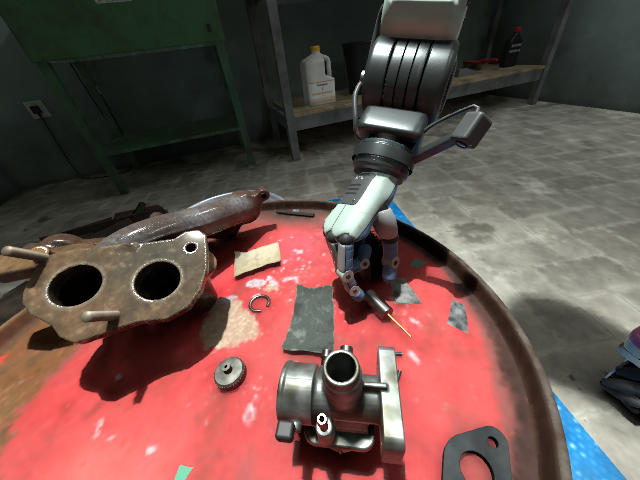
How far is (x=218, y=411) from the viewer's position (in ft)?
0.75

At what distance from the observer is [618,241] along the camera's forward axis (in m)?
0.72

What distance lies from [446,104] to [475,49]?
49.1cm

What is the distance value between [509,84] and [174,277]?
2.33 metres

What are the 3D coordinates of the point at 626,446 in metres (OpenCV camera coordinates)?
(0.462, 0.312, 0.384)

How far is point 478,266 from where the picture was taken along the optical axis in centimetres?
69.8

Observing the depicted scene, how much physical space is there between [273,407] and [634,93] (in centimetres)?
251.3

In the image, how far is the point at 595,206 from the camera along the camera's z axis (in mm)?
854

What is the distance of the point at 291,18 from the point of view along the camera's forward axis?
159.6 centimetres

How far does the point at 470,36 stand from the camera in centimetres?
206.3

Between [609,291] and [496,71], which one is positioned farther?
[496,71]

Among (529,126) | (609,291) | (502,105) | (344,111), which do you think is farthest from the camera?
(502,105)

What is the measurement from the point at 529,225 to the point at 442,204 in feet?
0.88

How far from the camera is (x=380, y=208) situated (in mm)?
249

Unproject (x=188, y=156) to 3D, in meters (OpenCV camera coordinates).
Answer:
(-0.916, -0.582, 1.776)

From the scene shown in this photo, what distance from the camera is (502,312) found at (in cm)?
26.1

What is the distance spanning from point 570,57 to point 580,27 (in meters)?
0.16

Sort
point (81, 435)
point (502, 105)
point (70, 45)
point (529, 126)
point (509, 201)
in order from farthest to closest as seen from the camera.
point (502, 105)
point (529, 126)
point (70, 45)
point (509, 201)
point (81, 435)

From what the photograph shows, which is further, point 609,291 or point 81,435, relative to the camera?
point 609,291

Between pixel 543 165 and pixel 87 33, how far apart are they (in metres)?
1.96

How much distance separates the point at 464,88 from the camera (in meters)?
1.63

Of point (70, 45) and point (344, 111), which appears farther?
point (344, 111)

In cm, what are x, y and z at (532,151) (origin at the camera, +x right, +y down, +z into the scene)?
(104.3, -43.4, 125.1)
